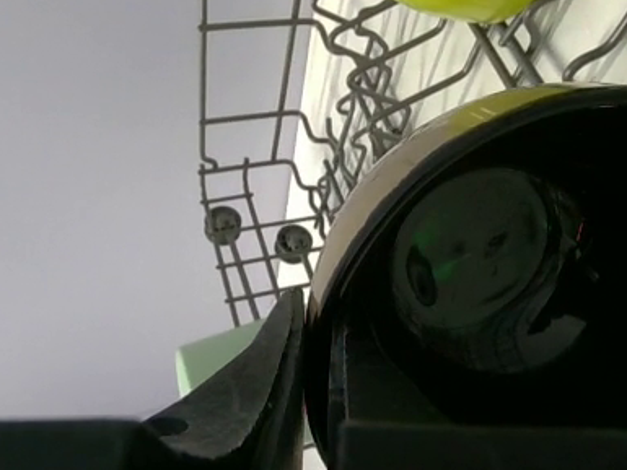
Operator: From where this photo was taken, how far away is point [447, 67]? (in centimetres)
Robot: roughly 29.9 centimetres
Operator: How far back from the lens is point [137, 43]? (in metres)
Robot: roughly 0.482 metres
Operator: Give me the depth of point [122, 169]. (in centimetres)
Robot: roughly 58.7 centimetres
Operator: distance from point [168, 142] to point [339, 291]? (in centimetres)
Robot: roughly 48.5 centimetres
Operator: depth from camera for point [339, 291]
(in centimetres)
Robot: roughly 11.7 centimetres
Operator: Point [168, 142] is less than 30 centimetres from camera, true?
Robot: no
